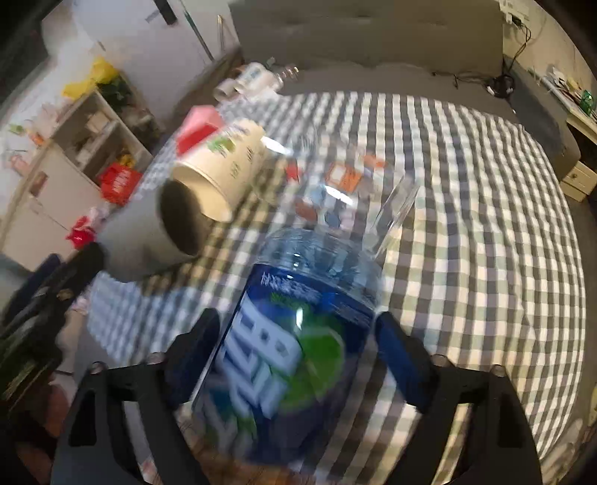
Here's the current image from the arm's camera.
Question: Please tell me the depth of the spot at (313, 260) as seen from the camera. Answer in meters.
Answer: The camera is 0.097m from the spot at (313, 260).

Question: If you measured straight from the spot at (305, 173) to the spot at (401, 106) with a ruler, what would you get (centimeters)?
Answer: Just about 15.8cm.

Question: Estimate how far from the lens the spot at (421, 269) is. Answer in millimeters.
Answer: Estimated at 143mm.

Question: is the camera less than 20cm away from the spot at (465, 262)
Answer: Yes.

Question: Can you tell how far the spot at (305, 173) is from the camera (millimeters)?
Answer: Maybe 204mm.

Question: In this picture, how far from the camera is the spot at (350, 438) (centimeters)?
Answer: Roughly 10.7cm from the viewpoint.

